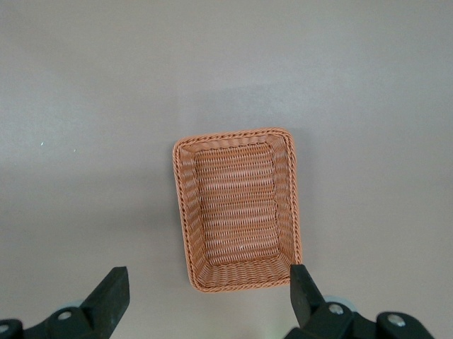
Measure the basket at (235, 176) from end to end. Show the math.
Real size ≈ 33.4 cm
Endpoints: (231, 132), (248, 288)
Size in the image = √((248 − 231)² + (288 − 132)²) = 157 px
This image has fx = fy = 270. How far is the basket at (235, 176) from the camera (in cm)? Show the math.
Distance = focal length × real size / size in the image = 270 × 33.4 / 157 = 57.4 cm
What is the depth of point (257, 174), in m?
0.608
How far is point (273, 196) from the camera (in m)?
0.615
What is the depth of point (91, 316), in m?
0.112
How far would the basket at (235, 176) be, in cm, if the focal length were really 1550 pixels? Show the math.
Distance = focal length × real size / size in the image = 1550 × 33.4 / 157 = 329.7 cm
